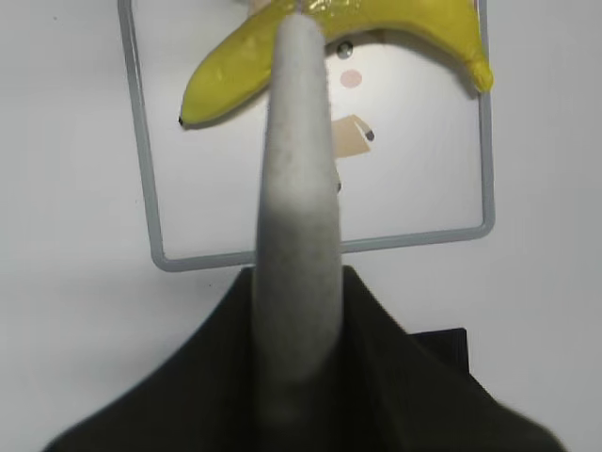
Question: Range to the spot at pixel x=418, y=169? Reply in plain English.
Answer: That's 29.5 centimetres.

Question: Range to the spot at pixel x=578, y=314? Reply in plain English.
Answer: That's 31.4 centimetres.

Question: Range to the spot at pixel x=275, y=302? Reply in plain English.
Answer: That's 8.8 centimetres.

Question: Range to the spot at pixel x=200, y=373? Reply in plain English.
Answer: That's 7.4 centimetres.

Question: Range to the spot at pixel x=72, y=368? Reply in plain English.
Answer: That's 30.5 centimetres.

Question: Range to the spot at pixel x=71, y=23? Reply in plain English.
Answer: That's 28.1 centimetres.

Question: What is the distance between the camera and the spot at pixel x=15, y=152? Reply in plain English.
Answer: Somewhere near 28.9 centimetres.

